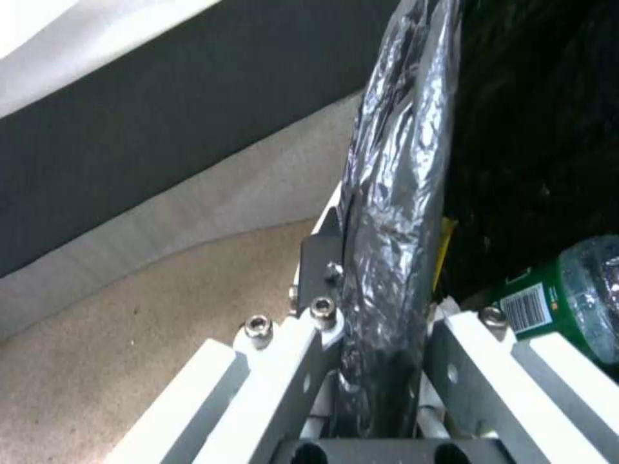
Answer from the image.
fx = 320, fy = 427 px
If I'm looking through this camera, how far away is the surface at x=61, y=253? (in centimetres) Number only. 47
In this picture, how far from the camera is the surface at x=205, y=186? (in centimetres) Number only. 44
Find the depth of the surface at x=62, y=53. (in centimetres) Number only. 22
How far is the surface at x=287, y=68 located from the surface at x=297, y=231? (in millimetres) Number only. 226
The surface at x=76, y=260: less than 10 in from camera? No.
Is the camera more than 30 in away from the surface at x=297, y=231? No.
